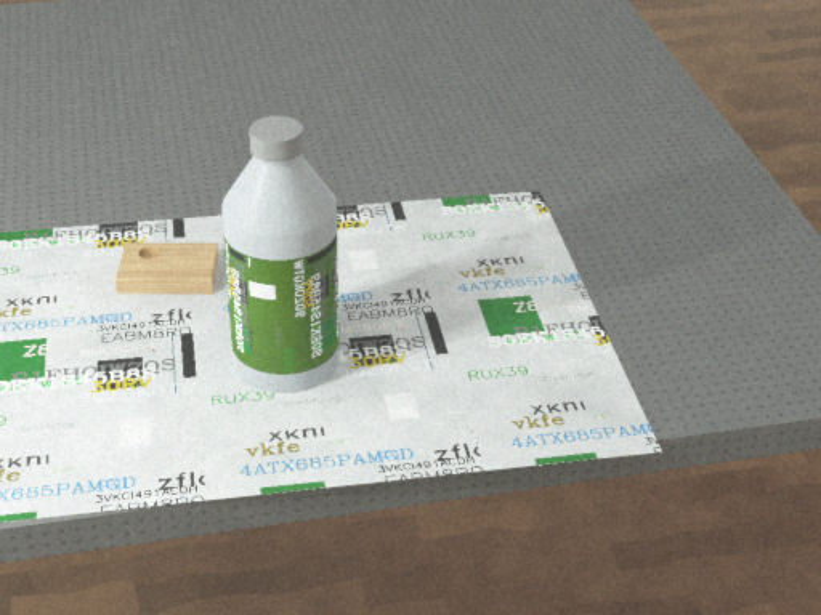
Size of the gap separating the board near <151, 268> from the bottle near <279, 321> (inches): 2.2
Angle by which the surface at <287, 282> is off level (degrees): 90
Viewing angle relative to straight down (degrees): 54
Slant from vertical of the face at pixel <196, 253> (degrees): 90
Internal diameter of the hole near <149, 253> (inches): 0.6
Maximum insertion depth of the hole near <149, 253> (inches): 0.2
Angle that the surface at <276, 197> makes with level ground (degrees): 58
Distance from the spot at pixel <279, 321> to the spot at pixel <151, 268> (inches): 6.2
